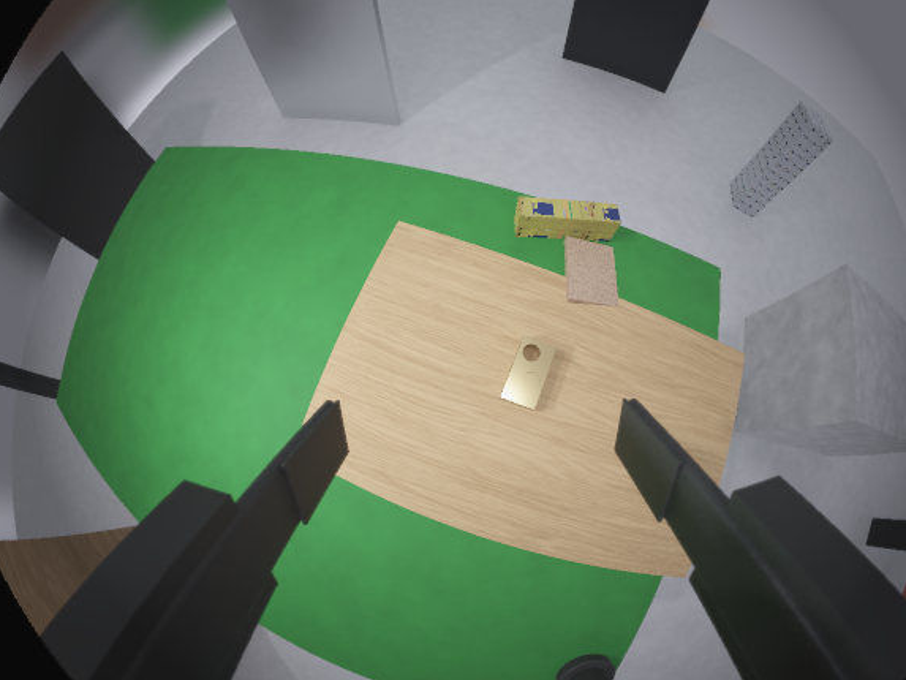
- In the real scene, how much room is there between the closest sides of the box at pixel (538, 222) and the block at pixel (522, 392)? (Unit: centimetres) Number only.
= 16
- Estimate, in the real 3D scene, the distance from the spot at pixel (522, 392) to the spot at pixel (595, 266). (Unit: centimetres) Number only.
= 22
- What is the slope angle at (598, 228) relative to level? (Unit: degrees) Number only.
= 88
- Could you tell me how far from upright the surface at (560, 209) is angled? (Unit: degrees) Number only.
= 88
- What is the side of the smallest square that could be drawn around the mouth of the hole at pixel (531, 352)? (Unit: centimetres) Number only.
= 2
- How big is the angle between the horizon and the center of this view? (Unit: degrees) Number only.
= 75
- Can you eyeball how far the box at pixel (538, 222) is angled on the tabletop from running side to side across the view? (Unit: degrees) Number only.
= 1
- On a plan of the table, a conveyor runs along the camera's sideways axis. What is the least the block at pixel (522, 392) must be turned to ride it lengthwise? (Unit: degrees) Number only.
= 67
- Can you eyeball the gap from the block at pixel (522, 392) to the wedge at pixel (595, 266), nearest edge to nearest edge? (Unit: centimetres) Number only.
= 7
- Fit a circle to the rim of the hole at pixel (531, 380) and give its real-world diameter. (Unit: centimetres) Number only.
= 2
